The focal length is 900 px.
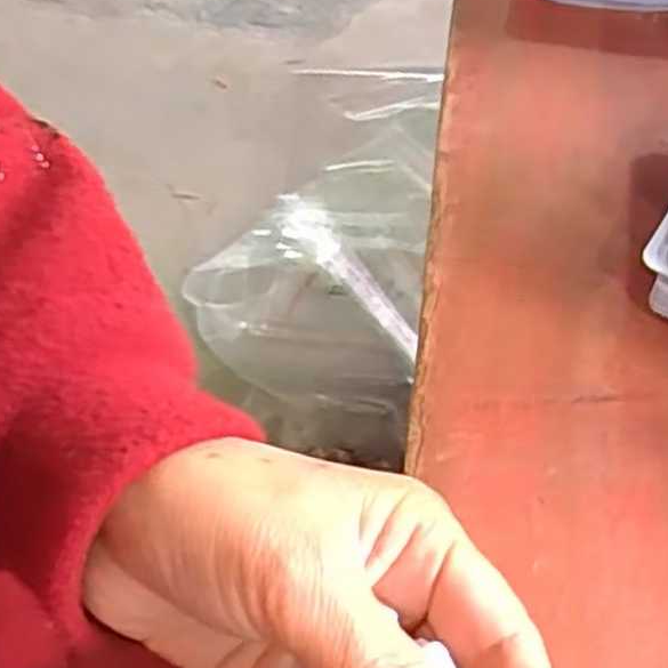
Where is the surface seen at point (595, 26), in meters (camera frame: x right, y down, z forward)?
(0.114, -0.134, 0.384)

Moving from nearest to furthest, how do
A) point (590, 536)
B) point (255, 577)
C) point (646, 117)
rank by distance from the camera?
1. point (255, 577)
2. point (590, 536)
3. point (646, 117)

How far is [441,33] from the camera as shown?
3.736 feet

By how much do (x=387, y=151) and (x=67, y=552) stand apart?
653mm

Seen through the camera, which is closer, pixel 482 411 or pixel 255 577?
pixel 255 577

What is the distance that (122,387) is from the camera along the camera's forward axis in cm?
23.3

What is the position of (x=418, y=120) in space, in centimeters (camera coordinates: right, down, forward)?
(7.6, -18.9, 79.9)

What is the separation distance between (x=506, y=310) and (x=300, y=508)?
0.447 feet

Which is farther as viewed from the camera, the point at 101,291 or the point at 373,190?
the point at 373,190

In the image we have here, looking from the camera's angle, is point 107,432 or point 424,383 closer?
point 107,432

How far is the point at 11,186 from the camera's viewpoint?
287 millimetres

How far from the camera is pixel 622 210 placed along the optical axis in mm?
330

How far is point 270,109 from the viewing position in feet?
3.42

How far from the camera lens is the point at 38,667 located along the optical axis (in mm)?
334

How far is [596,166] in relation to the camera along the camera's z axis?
33.9 cm

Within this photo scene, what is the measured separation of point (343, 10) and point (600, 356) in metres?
0.93

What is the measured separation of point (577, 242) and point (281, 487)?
6.51 inches

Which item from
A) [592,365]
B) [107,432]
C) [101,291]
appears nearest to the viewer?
[107,432]

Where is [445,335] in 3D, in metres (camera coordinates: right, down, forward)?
(0.040, 0.000, 0.316)

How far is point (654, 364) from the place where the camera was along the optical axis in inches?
11.89

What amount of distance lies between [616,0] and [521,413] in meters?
0.20

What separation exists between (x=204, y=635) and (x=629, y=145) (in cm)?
23.8

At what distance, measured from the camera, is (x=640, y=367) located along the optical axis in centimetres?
30.2
